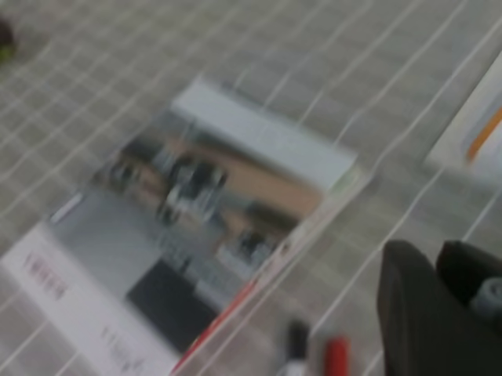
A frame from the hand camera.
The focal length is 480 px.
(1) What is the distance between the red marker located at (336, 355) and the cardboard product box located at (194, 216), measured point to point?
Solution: 18.1 cm.
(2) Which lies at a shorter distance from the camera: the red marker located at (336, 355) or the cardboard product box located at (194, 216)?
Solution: The red marker.
